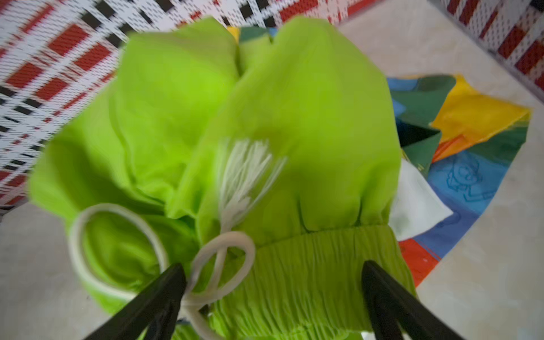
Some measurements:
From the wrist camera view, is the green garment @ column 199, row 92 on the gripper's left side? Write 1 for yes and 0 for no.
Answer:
1
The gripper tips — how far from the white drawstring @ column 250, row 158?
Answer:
About 5.5 centimetres.
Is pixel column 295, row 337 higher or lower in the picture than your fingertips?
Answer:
Lower.
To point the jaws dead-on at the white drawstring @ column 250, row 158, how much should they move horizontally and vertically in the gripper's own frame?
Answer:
1.1 centimetres to the left, 5.0 centimetres up.
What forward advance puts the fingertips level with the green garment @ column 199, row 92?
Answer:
About 5.7 centimetres.
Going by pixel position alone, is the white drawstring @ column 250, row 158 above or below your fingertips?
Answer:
Above.
